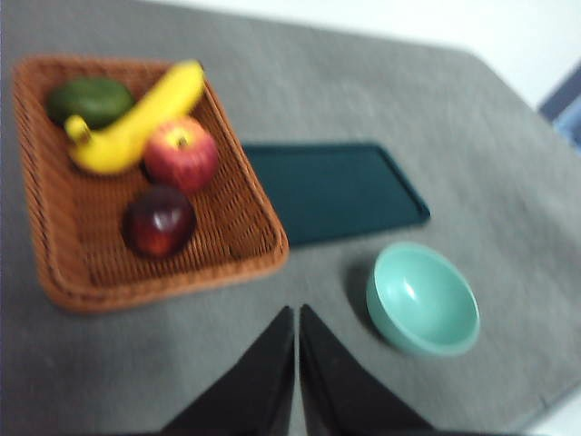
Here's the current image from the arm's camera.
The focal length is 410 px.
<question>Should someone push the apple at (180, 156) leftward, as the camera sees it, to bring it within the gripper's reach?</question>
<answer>No.</answer>
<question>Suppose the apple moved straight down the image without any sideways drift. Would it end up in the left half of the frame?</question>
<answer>Yes.</answer>
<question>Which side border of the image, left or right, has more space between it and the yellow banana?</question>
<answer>Right.</answer>
